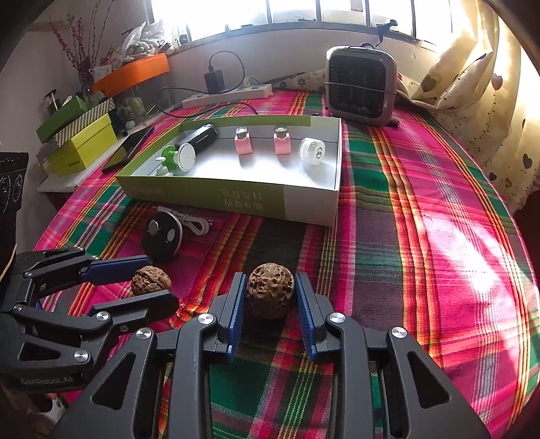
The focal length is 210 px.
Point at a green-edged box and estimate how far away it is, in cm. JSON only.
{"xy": [263, 183], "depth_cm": 14.1}
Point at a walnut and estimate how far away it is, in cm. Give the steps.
Pixel: (270, 284)
Edges: (246, 290), (294, 290)
Size in pixels = 294 − 246 = 48 px
True size ≈ 2.5 cm
Distance = focal length × true size ÷ size in pixels = 210 × 2.5 ÷ 48 = 10.9 cm
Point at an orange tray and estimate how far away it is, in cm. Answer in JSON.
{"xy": [139, 70], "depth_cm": 38.6}
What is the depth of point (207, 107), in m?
0.458
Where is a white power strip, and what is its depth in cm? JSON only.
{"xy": [263, 90], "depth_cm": 43.0}
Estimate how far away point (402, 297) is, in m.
0.109
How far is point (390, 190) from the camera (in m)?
0.175
